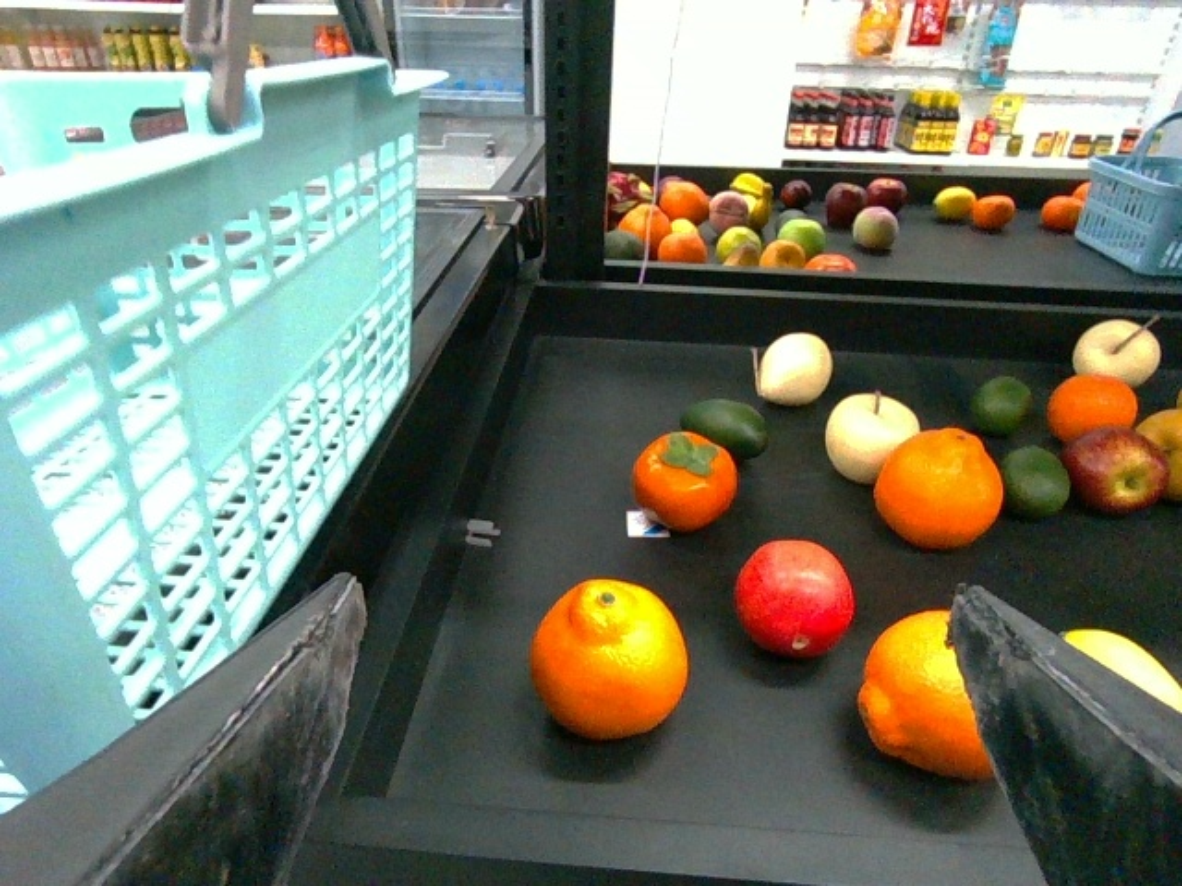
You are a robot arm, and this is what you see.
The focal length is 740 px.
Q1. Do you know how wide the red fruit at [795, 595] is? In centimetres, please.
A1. 8.5 centimetres

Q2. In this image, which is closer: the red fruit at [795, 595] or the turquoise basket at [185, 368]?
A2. The turquoise basket

